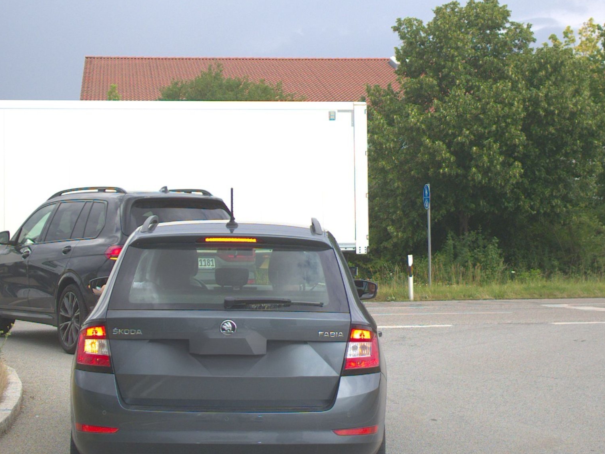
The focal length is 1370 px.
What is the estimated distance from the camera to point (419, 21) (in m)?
39.9

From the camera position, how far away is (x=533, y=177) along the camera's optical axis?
3898cm

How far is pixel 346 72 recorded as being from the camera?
212 feet

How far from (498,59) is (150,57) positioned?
30701 mm

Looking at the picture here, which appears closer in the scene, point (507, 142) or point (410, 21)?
point (507, 142)

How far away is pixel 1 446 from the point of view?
863cm

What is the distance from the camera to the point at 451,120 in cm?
3758

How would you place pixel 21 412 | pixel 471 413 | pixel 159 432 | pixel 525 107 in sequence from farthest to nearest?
pixel 525 107, pixel 471 413, pixel 21 412, pixel 159 432

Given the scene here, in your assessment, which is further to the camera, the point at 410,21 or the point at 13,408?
the point at 410,21

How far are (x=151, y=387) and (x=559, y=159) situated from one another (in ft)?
110

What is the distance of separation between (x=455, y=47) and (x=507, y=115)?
10.0ft

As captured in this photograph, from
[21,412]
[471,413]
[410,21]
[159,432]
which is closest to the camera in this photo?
[159,432]

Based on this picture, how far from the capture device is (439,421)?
1022cm

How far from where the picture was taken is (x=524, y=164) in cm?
3962

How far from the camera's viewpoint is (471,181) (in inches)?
1501

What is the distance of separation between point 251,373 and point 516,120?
104ft

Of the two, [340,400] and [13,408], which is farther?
[13,408]

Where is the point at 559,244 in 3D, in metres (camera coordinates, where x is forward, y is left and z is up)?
(43.72, -8.19, -0.56)

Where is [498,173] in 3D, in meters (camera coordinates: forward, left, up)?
(37.64, -5.38, 1.46)

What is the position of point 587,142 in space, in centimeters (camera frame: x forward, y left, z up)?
(3849, -800, 236)

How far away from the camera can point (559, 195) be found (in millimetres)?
39044

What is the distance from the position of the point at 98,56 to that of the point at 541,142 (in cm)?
3335

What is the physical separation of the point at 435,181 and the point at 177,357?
107ft
